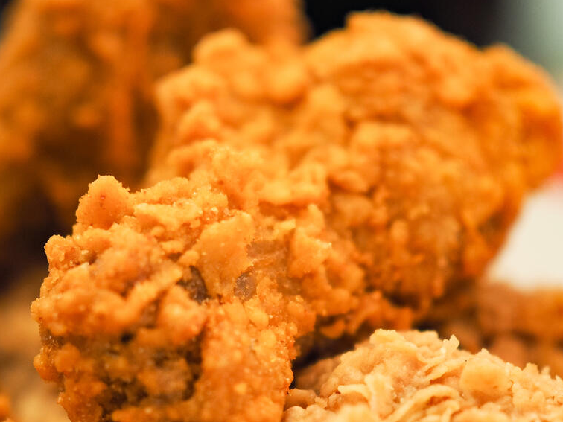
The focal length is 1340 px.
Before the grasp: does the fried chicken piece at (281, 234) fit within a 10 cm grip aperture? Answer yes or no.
Yes.
